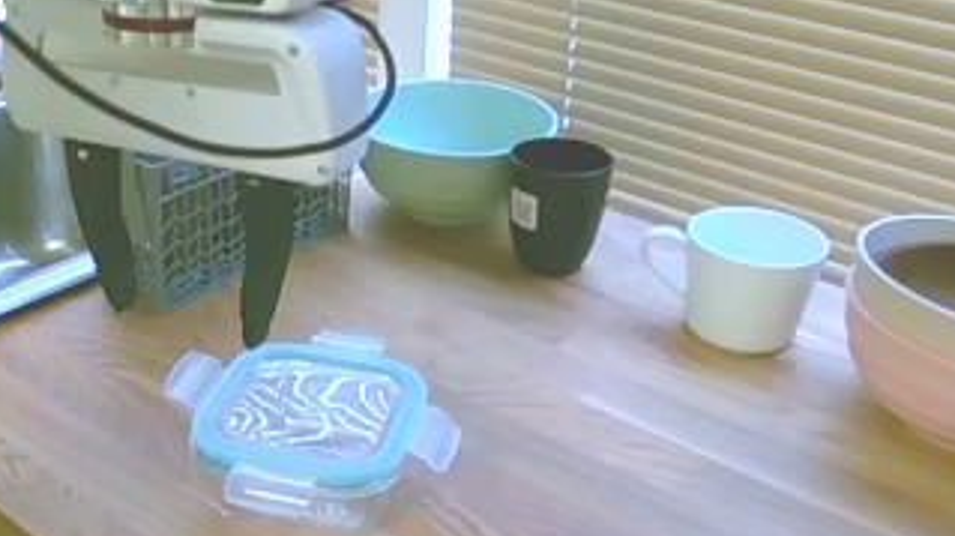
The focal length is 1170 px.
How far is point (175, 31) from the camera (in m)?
0.53
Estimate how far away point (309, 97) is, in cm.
50.5
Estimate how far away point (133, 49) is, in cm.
55.4
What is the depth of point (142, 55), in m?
0.55
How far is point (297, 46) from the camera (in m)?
0.50
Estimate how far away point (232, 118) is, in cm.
53.6
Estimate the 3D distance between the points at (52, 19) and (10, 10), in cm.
2.8
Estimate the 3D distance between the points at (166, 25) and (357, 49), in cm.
8.7
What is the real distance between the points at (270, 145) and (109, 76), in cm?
9.4
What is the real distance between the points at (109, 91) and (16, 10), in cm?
6.5
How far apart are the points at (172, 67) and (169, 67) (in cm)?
0.2
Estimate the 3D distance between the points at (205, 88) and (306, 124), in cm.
5.6
